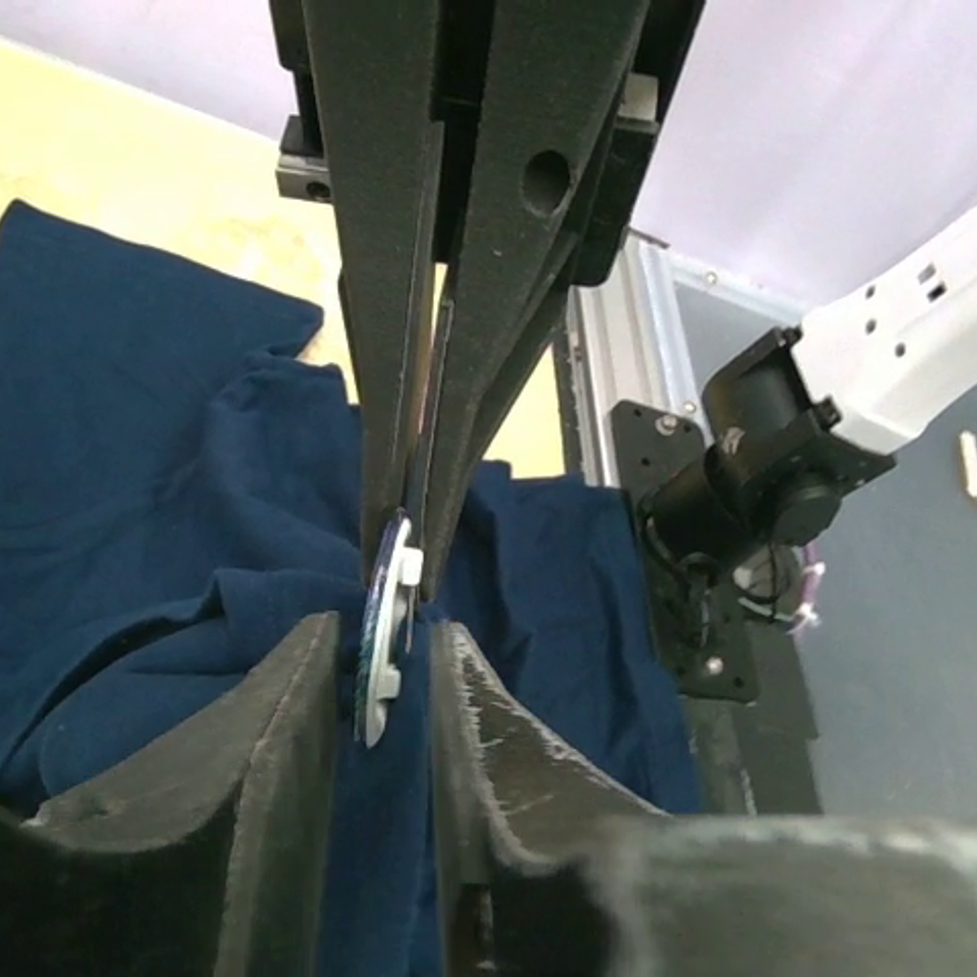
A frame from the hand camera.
How far apart are the fingertips and the dark navy cloth T-shirt near (x=108, y=538)? Roughly is fine. Answer in a sentence.
Measured from the fingertips, the dark navy cloth T-shirt near (x=108, y=538) is 271 mm away.

